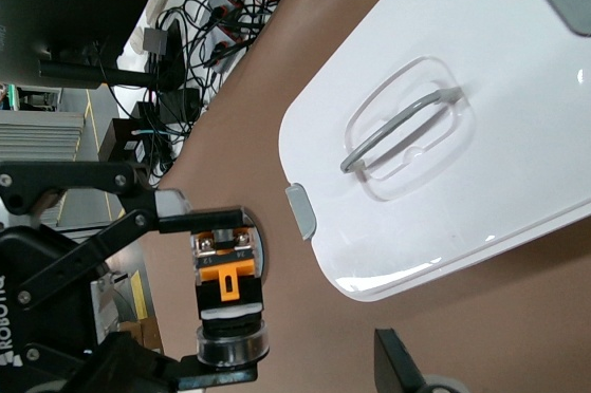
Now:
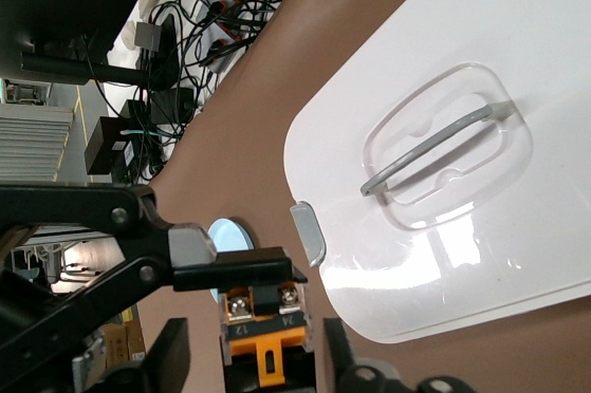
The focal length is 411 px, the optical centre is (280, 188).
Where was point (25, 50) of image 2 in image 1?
[43, 58]
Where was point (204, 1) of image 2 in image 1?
[206, 6]
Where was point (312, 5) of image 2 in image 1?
[304, 8]
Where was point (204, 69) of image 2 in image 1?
[208, 70]
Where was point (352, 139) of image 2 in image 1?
[335, 126]
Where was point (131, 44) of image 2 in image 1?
[139, 49]
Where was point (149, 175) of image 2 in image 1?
[160, 172]
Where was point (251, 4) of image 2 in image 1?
[249, 8]
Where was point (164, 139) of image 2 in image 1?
[173, 138]
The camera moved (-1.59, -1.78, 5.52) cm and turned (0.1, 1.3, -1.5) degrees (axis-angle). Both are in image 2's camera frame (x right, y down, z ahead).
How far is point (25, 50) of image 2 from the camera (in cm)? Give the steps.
In image 1: (43, 58)
Lens distortion: small
With the camera's turn undone = (43, 58) rotated by (-0.1, -1.3, 1.5) degrees = (34, 51)
Shift in x = 34 - 25 = 9 px, too small to triangulate
Depth ≈ 93.4 cm
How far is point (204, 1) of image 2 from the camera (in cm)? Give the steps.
In image 1: (206, 6)
Lens distortion: small
With the camera's turn undone = (206, 6) rotated by (-0.1, -1.3, 1.5) degrees = (201, 4)
Shift in x = 201 - 204 = -3 px, too small to triangulate
Depth ≈ 80.2 cm
